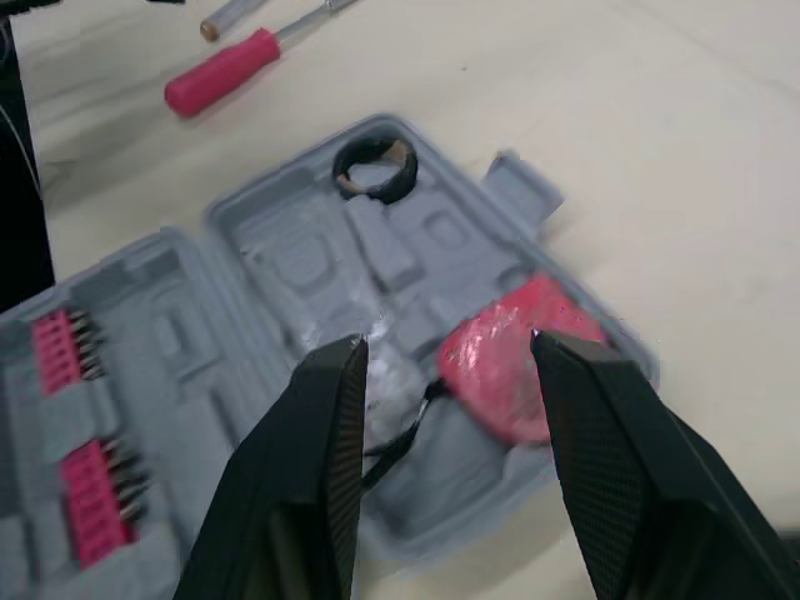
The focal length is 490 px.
Determine the physical width of the black tape roll. Roughly is fine.
Answer: 5 centimeters
